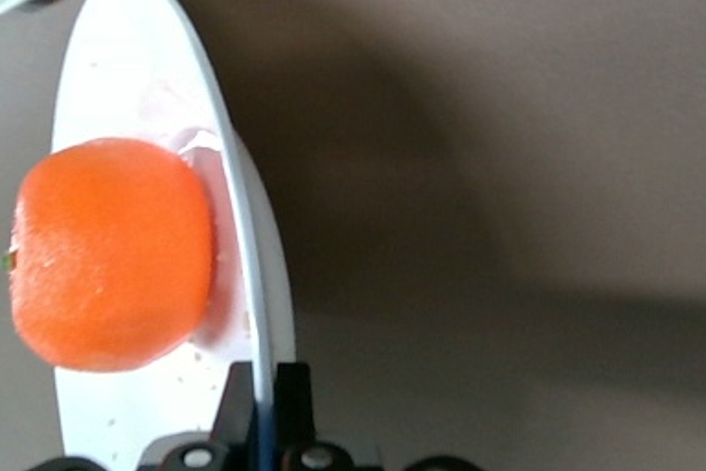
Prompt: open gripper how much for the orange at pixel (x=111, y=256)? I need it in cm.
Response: Approx. 5.4 cm.

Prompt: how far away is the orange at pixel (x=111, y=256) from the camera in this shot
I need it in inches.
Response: Approx. 7.2 in.

